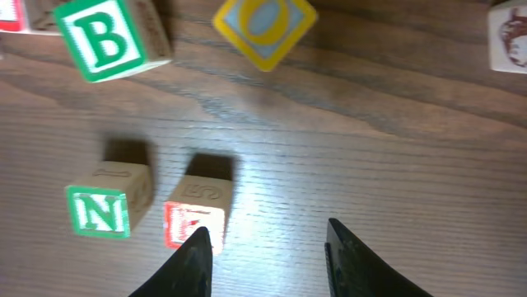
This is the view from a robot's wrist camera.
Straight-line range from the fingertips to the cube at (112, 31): 10.0 centimetres.
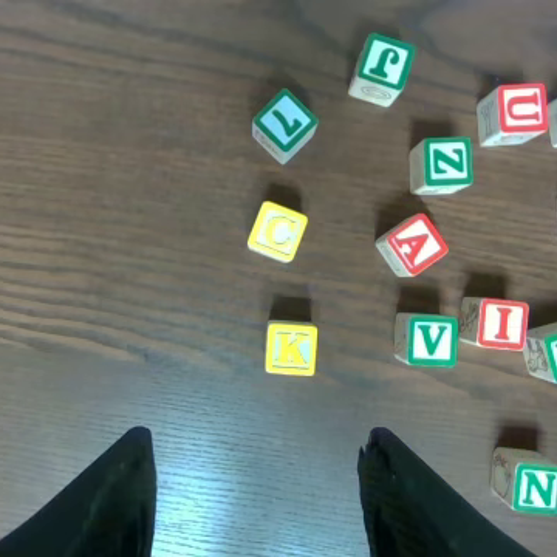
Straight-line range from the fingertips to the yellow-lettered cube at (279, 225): 22.3 centimetres.
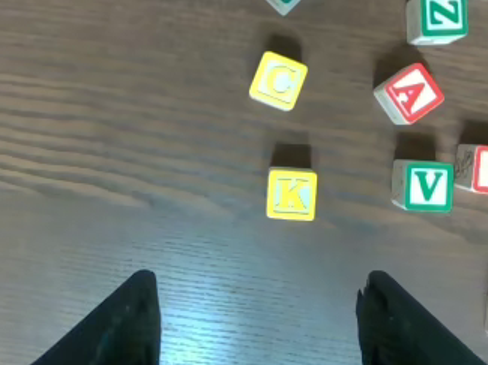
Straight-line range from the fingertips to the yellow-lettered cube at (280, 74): 22.3 centimetres.
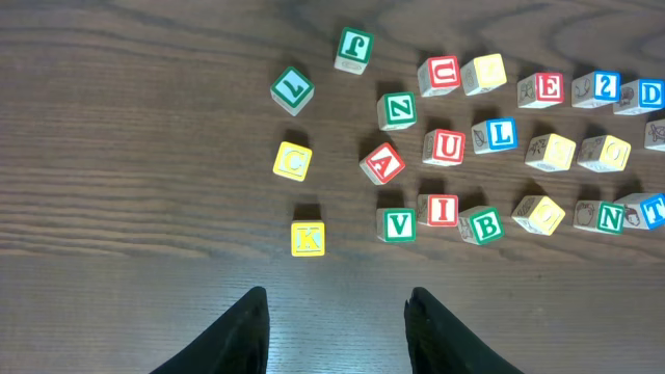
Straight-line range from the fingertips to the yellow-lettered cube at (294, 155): 22.5 centimetres.
